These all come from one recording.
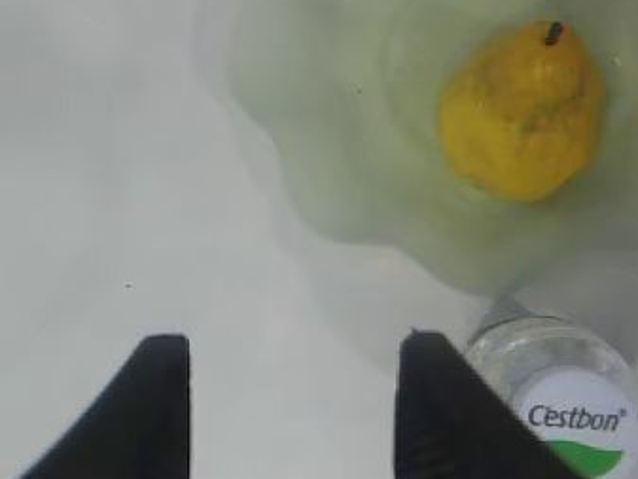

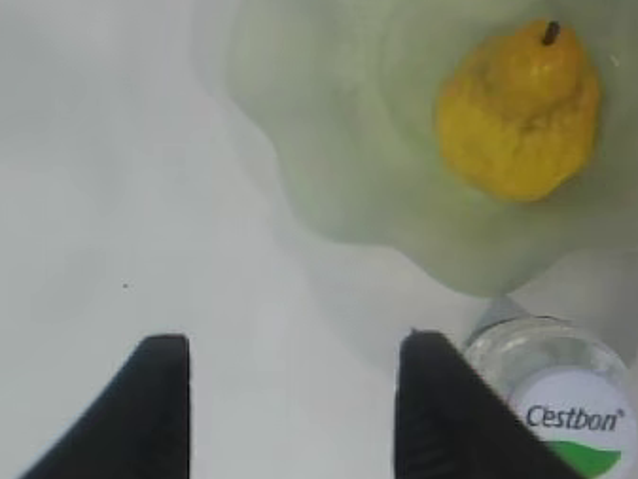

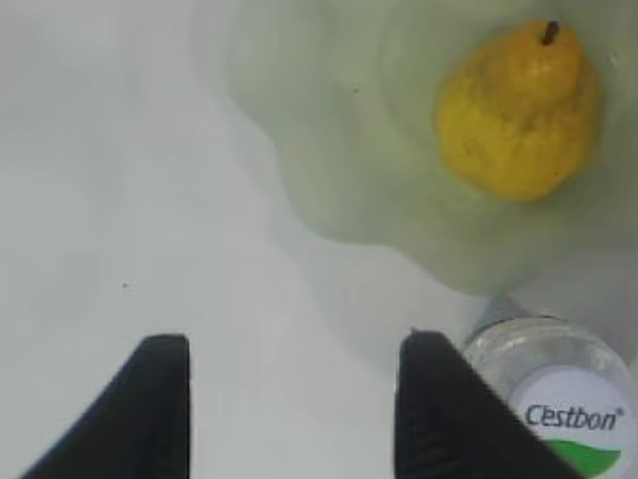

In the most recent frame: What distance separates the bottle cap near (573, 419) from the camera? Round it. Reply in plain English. Looks like 25 centimeters.
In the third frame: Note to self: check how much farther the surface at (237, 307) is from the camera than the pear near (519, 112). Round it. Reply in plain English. Around 8 centimeters deeper.
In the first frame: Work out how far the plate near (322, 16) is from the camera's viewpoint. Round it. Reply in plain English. Roughly 43 centimeters.
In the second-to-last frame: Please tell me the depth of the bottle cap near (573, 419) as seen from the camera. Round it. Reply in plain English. Maybe 25 centimeters.
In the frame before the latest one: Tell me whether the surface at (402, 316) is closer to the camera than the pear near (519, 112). No
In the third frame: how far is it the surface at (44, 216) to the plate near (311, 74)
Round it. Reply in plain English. About 15 centimeters.
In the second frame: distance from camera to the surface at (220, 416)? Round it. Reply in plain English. Somewhere near 44 centimeters.
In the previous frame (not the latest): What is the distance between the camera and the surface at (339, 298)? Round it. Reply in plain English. Maybe 44 centimeters.
